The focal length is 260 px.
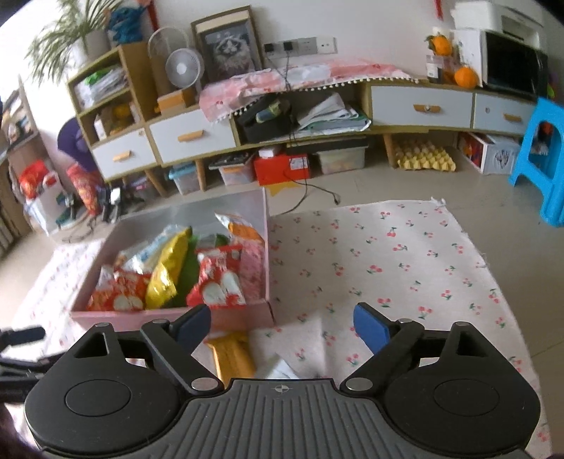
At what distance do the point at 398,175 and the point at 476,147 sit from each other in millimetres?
460

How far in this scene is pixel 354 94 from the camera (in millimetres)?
993

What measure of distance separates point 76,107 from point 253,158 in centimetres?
95.3

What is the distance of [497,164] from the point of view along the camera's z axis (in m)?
0.88

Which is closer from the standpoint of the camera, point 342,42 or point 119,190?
point 342,42

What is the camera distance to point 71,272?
370 mm

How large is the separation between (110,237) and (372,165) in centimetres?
105.8

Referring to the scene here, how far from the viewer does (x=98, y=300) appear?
24.7 centimetres

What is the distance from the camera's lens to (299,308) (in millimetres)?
259

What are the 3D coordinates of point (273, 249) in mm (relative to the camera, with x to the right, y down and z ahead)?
(-12, 7, 331)

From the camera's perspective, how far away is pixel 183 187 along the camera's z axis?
3.895 feet

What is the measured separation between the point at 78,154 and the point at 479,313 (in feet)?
5.34

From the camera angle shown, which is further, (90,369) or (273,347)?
(273,347)

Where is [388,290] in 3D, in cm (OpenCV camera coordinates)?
(10.8, 4.8, 25.3)

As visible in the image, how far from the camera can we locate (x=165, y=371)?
0.07m

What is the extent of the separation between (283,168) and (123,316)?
0.93m

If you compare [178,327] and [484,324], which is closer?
[178,327]

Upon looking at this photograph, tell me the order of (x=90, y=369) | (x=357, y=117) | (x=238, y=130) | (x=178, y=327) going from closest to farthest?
(x=90, y=369) < (x=178, y=327) < (x=357, y=117) < (x=238, y=130)

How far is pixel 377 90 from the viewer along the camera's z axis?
80.7 centimetres

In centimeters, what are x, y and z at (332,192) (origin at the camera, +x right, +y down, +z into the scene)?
(19.0, -19.6, 98.4)

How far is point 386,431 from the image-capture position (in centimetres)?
3.9

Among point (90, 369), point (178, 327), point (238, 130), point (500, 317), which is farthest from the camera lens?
point (238, 130)

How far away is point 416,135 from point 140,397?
1.40 meters
